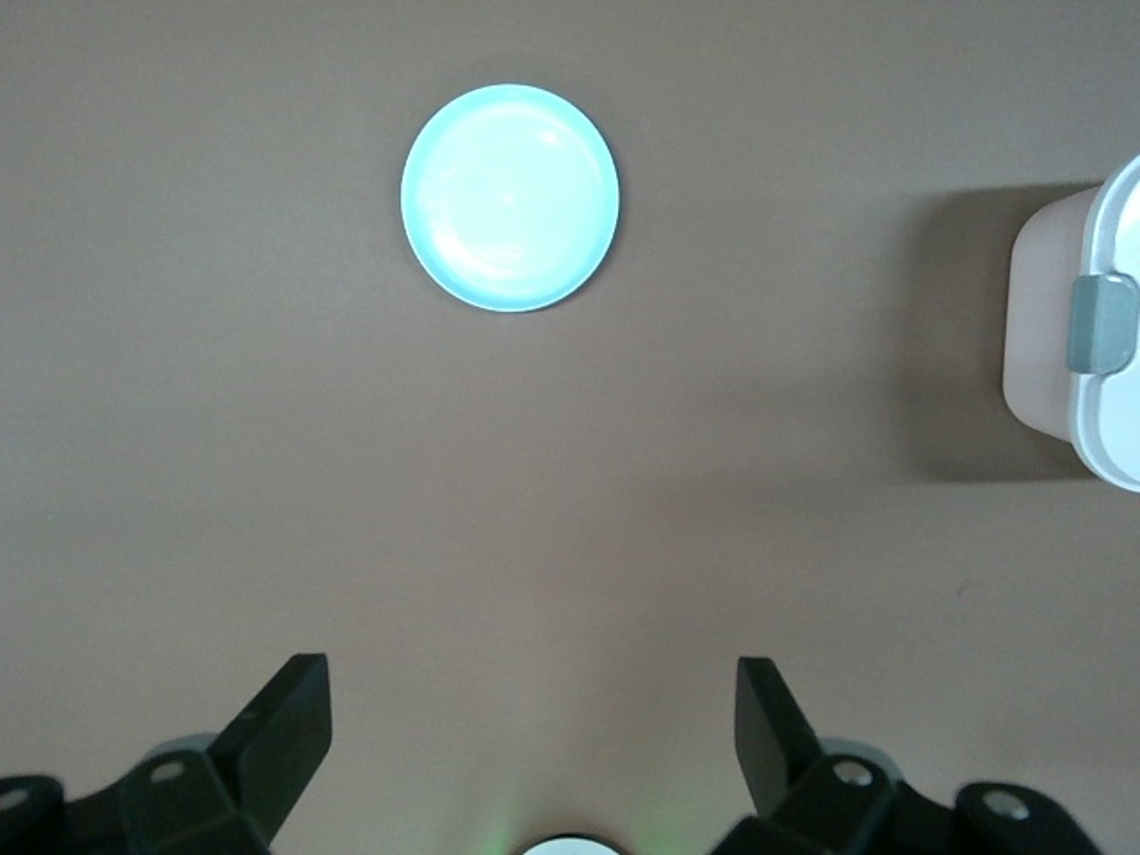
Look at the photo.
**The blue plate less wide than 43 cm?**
yes

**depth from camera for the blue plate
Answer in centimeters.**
59.4 cm

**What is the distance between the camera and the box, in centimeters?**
46.0 cm

